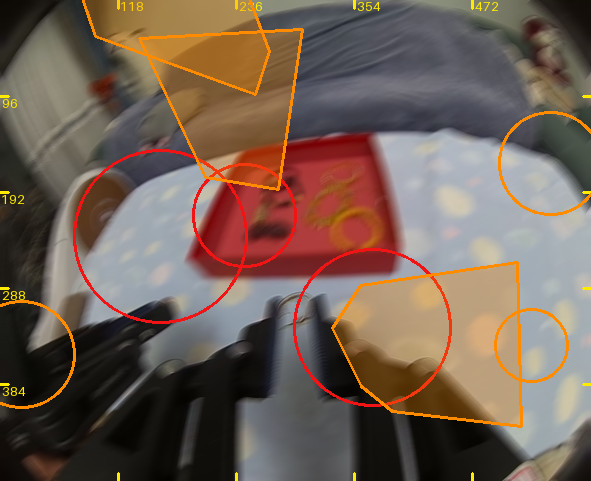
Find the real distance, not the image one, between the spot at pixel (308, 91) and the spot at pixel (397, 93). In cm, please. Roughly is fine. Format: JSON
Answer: {"value_cm": 37}
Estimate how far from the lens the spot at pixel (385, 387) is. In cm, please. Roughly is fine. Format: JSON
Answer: {"value_cm": 6}
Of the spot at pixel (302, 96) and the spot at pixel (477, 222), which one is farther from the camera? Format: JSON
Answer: {"value": "spot at pixel (302, 96)"}
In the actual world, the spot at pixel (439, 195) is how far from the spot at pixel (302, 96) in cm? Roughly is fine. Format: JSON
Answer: {"value_cm": 78}
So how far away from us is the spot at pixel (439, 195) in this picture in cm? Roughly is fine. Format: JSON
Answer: {"value_cm": 28}
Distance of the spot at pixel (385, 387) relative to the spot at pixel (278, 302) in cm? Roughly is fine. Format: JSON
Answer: {"value_cm": 7}
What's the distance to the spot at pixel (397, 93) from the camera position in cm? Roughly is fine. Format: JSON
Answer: {"value_cm": 68}
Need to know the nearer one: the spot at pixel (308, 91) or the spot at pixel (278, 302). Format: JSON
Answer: {"value": "spot at pixel (278, 302)"}
